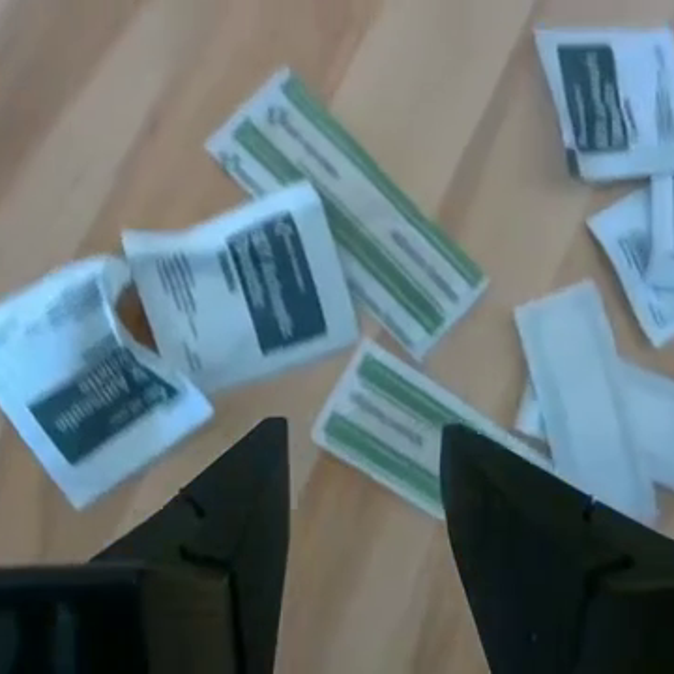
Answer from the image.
- From the camera's spot, on which side of the green-striped strip at (302, 100) should I tell someone to look for the packet at (98, 405), right or left?
= left
- From the camera's view, which side of the packet at (98, 405), right or left, is farther from the gripper?
= left
- In a Cartesian frame with y pointing up over the image, would subtracting the y of the packet at (98, 405) from the y of the green-striped strip at (302, 100) give a negative or positive number?
= positive
